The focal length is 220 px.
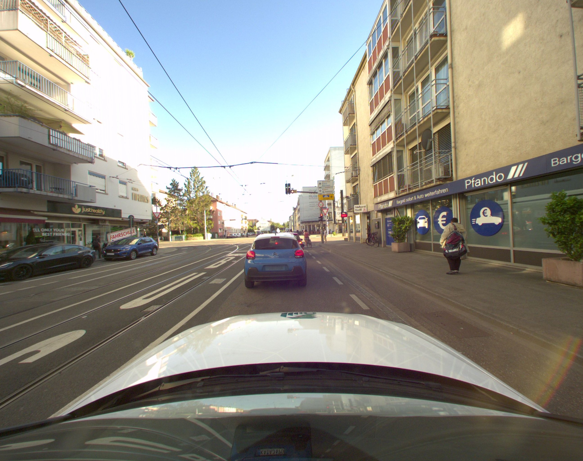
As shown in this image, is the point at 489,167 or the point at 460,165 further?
the point at 460,165

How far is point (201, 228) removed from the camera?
62306mm

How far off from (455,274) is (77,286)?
37.4 ft

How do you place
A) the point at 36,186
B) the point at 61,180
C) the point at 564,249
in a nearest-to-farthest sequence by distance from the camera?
the point at 564,249 < the point at 36,186 < the point at 61,180

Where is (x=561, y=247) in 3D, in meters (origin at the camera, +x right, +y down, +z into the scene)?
(5.59, 0.38, 4.59)

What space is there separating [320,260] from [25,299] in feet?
32.8

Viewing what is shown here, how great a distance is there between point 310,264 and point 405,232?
213 inches

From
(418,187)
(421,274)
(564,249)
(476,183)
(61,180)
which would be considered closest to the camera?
(564,249)

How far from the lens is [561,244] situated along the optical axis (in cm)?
460

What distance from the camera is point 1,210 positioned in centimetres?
1141

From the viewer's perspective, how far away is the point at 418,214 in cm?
1093

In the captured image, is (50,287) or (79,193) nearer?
(50,287)

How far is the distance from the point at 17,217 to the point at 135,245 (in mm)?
5527

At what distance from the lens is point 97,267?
12.0 m

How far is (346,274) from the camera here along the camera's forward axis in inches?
293

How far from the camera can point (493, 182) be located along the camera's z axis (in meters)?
6.36

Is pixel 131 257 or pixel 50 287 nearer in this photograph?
pixel 50 287

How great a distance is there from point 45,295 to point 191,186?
56957mm

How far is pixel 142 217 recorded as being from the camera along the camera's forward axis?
22632 millimetres

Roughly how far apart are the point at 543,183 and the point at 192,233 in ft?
214

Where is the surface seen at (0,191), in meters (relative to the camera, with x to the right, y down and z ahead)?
(-15.12, -1.89, 11.18)

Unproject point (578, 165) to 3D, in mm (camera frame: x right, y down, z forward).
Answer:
(5869, -1309, 4519)

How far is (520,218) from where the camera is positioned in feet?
20.3
